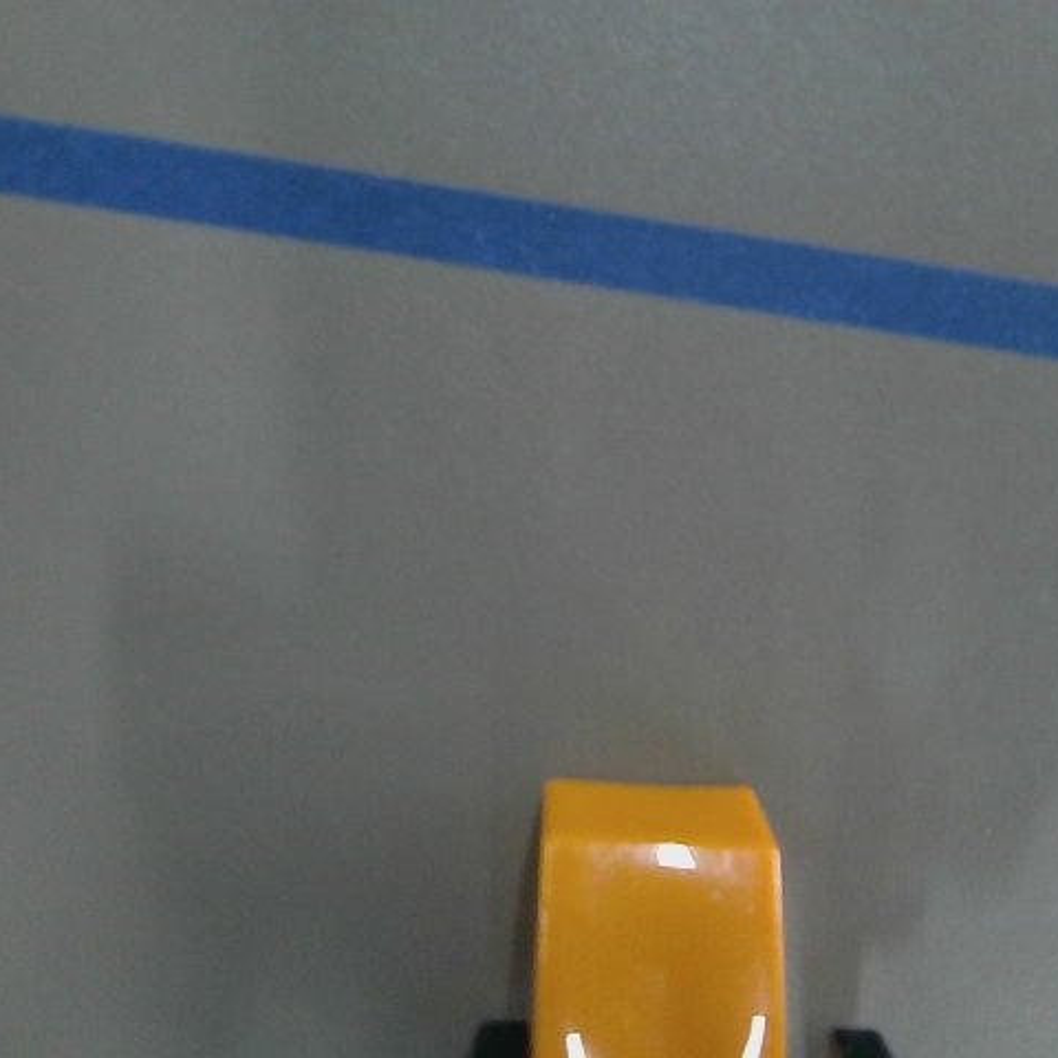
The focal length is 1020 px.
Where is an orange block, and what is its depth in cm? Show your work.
Location: (660, 959)
Opposite edges: (538, 919), (781, 919)
Span in the image = 781 - 538 = 243 px
True span ≈ 3.1 cm
Distance = focal length · true span / span in the image = 1020 · 3.1 / 243 = 13.0 cm
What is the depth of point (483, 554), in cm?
14.6
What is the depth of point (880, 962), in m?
0.159
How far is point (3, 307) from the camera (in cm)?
13.8
